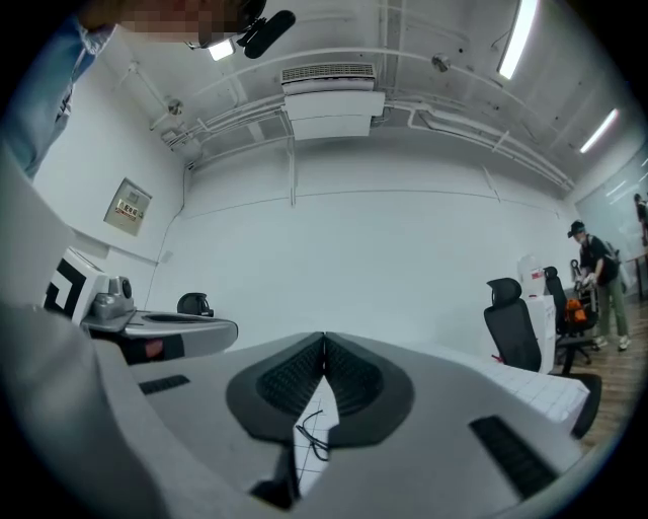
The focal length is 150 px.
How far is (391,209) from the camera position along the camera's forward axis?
103.4 centimetres

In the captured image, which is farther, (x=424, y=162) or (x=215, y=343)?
(x=424, y=162)

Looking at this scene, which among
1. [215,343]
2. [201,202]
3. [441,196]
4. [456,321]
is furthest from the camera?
[201,202]

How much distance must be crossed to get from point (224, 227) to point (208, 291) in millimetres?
539

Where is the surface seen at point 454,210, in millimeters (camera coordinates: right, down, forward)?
(1063, -384, 1011)

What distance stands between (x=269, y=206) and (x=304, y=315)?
33.83 inches

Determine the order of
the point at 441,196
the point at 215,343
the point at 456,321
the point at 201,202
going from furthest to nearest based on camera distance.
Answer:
the point at 201,202 > the point at 441,196 > the point at 456,321 > the point at 215,343

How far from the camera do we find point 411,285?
36.33 inches

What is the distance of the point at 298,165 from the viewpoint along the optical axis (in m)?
1.194

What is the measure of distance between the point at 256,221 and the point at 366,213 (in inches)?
32.60

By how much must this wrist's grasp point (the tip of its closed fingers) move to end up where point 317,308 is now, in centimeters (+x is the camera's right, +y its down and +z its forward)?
(-4.1, 26.9, 81.6)

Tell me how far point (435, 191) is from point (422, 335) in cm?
111.8

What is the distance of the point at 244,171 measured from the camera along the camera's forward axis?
129.6 centimetres

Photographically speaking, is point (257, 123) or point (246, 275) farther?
point (257, 123)

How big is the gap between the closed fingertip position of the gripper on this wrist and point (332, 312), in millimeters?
859

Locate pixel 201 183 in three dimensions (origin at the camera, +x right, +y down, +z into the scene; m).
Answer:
(-1.395, -0.828, 1.359)

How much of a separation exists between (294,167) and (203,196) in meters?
1.036

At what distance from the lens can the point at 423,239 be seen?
0.978m

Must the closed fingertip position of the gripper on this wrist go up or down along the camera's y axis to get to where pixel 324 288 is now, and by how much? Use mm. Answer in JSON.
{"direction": "down", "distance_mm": 145}

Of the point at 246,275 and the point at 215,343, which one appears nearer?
the point at 215,343

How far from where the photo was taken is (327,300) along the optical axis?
931 mm

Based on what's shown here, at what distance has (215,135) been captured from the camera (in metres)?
1.281

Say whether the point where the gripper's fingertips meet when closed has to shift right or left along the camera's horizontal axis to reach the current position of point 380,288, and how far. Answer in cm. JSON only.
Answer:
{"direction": "right", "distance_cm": 35.7}

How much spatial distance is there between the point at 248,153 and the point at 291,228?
1120 millimetres

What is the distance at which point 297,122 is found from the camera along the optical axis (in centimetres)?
118.1

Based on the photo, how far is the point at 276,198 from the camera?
1156 mm

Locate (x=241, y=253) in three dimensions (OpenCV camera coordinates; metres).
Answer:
(-0.626, -0.023, 1.062)
